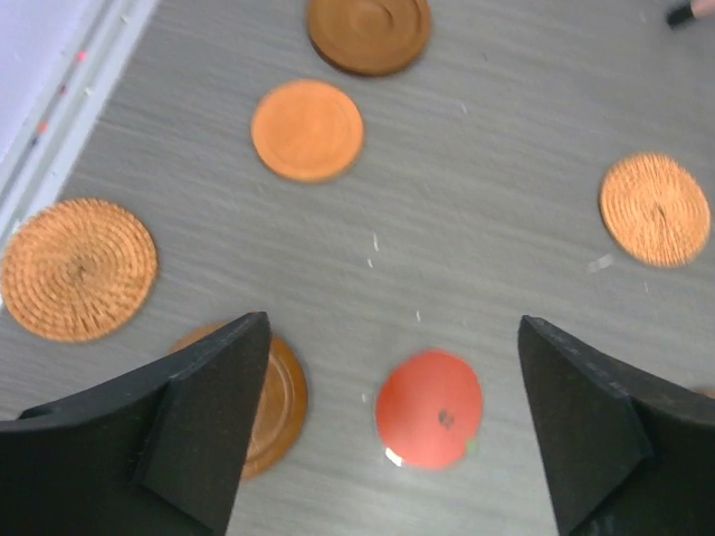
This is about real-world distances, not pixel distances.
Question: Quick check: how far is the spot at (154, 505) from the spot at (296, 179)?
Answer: 327 millimeters

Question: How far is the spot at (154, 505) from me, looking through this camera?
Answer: 84 millimeters

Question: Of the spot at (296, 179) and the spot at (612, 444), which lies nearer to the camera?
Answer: the spot at (612, 444)

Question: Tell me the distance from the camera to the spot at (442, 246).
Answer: 384 millimeters

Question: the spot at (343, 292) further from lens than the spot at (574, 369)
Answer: yep

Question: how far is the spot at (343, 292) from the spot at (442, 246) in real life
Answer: 87 millimeters

